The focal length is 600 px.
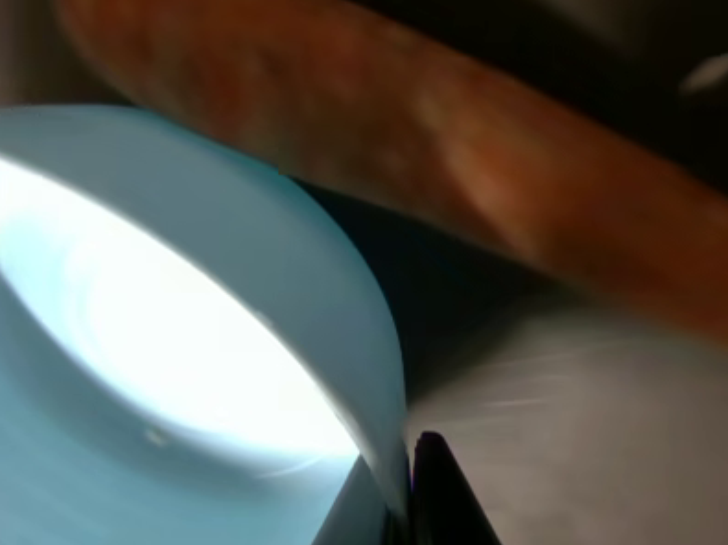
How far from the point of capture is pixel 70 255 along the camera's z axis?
0.434 feet

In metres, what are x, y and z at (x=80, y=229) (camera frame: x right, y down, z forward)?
(-0.060, -0.009, 0.129)

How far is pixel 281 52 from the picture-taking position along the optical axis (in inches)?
3.72

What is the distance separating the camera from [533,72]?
0.288ft

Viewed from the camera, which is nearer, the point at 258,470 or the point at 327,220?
the point at 327,220

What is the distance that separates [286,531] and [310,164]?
8.8 cm

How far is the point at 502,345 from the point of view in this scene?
110 millimetres

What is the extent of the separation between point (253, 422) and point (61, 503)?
0.047 metres

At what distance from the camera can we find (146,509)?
0.144 meters

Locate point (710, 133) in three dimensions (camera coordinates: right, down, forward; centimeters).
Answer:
(4.9, -2.0, 8.2)

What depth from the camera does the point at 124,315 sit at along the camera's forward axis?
137 millimetres

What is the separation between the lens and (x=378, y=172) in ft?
0.317

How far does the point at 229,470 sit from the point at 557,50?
11.9 cm

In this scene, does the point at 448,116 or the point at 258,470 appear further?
the point at 258,470

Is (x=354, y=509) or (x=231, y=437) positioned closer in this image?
(x=354, y=509)

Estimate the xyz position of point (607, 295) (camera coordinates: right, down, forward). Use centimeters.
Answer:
(3.8, 0.4, 9.3)

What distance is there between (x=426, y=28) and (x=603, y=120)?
3.0 cm

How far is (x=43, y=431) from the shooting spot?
0.144m

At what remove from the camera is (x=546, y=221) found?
9.0 cm

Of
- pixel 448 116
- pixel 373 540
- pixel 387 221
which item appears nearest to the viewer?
pixel 373 540

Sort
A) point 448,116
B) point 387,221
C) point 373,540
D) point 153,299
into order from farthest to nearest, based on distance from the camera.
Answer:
point 153,299
point 387,221
point 448,116
point 373,540

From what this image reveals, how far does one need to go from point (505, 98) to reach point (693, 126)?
0.088ft

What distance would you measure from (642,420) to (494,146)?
0.189 ft
